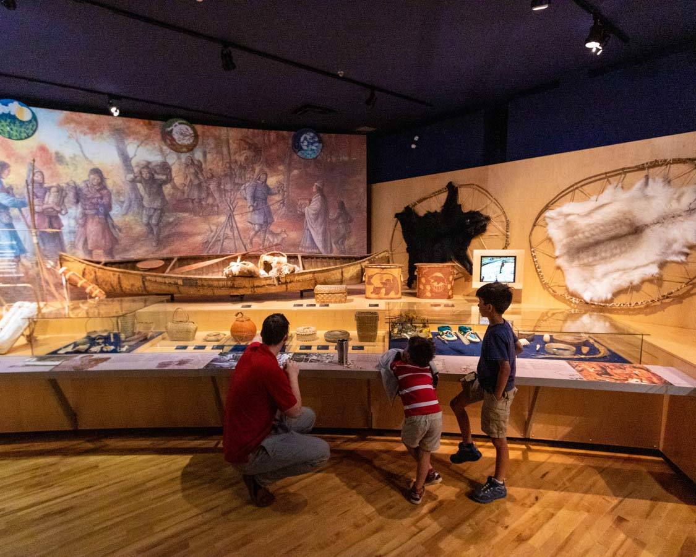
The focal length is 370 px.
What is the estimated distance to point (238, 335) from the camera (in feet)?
13.2

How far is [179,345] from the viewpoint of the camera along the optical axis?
152 inches

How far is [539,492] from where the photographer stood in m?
2.91

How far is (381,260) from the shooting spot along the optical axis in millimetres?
6473

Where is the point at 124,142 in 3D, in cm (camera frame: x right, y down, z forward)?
(-383, -234, 633)

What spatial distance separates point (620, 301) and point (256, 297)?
16.7 feet

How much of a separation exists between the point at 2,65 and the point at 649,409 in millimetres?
8556

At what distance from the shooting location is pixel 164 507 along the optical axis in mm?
2766

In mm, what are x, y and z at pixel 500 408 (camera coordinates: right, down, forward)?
(1112, 947, 2695)

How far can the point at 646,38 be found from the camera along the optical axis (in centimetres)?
434

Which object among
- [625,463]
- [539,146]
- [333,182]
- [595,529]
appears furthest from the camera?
[333,182]

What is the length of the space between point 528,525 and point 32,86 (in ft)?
26.4

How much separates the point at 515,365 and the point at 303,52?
443cm

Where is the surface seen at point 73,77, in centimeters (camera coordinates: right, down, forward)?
(-390, -285, 524)

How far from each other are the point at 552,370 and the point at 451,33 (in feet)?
12.6

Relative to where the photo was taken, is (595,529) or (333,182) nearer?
(595,529)

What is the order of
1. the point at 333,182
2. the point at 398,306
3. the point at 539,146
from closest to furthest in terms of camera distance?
the point at 398,306, the point at 539,146, the point at 333,182

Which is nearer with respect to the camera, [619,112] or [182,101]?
[619,112]

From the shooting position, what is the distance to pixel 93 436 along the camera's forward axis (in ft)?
12.4

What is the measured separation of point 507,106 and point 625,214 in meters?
2.73

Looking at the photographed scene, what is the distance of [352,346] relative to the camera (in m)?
3.77

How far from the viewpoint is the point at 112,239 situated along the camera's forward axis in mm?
6387

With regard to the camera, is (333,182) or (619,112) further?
(333,182)
